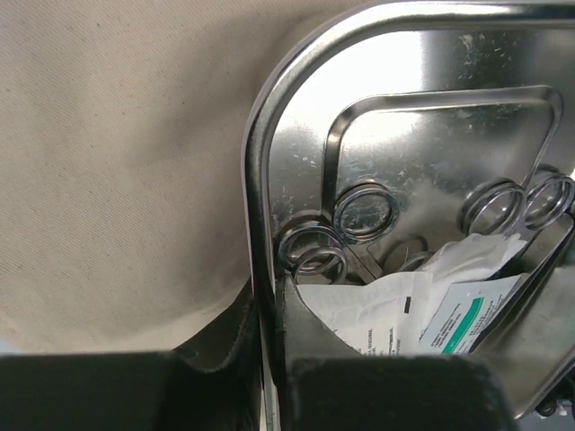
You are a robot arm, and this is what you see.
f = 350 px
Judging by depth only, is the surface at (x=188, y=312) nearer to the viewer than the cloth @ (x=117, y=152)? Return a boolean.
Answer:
false
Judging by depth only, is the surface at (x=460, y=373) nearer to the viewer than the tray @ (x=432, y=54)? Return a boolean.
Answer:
true
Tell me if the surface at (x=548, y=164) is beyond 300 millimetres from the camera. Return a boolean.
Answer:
false
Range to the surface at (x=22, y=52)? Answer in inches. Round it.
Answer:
approximately 3 inches
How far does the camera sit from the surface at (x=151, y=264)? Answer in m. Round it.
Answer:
approximately 0.11 metres
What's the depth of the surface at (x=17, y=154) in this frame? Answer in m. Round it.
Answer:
approximately 0.09 metres
